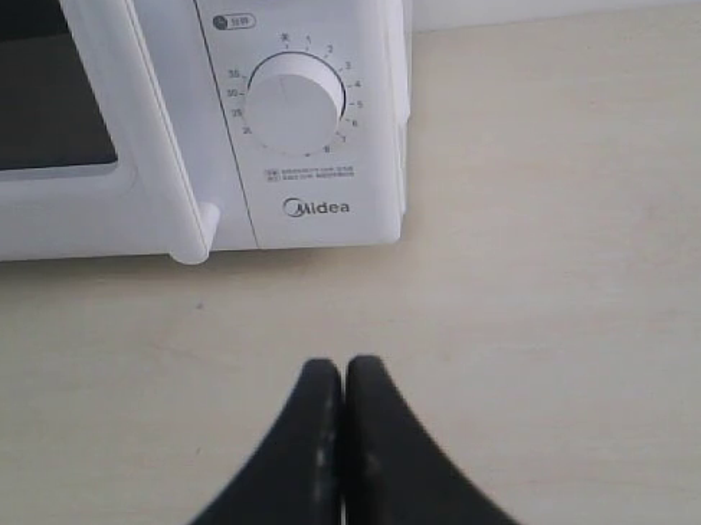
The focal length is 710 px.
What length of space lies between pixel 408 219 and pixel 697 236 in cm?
15.9

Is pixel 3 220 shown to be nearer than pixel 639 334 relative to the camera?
No

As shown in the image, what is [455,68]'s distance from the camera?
585 mm

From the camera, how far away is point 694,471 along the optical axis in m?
0.286

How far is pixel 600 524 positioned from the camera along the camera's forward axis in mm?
275

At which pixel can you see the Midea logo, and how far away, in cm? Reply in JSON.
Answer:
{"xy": [318, 206], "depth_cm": 37.0}

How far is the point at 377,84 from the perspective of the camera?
1.055 ft

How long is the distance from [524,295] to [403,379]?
8.2cm

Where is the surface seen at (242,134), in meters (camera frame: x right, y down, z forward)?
(-0.053, -0.063, 0.344)

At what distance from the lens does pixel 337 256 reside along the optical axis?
41.4cm

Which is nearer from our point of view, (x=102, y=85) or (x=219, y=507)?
(x=219, y=507)

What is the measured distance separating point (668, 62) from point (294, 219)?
0.347 metres

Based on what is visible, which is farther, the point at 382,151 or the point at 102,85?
the point at 382,151

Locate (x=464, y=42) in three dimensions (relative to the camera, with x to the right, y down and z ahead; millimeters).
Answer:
(101, -195, 620)

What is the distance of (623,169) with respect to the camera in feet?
1.460

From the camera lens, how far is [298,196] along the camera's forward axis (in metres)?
0.367

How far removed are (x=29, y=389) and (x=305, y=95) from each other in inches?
8.12

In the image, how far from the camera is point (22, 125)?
0.364 meters
